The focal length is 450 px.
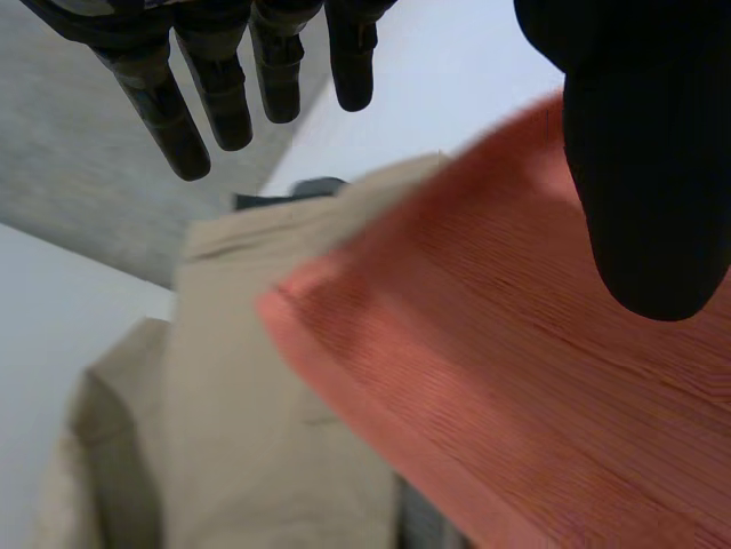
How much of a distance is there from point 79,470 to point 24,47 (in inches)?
21.04

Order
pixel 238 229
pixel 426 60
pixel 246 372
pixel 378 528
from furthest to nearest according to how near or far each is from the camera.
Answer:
1. pixel 426 60
2. pixel 238 229
3. pixel 246 372
4. pixel 378 528

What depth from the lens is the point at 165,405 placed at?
0.273 metres

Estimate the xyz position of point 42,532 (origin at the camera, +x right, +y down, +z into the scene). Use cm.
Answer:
(-18.2, 14.2, 25.0)

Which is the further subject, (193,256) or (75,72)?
(75,72)

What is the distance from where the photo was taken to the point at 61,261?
24.29 inches

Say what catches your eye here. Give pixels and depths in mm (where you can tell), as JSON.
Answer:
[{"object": "orange cloth", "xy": [514, 378]}, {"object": "beige garment", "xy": [229, 378], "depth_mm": 251}]

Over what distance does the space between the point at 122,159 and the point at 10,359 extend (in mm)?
300

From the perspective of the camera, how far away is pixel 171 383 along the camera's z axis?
0.275m

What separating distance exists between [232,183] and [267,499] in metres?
0.582

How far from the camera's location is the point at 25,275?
22.27 inches

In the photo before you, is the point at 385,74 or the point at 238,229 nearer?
the point at 238,229

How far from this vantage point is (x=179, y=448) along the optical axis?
0.833 ft

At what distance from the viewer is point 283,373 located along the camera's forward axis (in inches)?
9.00

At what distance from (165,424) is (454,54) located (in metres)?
0.367

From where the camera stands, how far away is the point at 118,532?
0.877ft

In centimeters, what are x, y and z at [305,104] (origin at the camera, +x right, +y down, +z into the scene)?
(-9.4, -26.7, 68.6)

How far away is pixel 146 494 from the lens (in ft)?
0.930
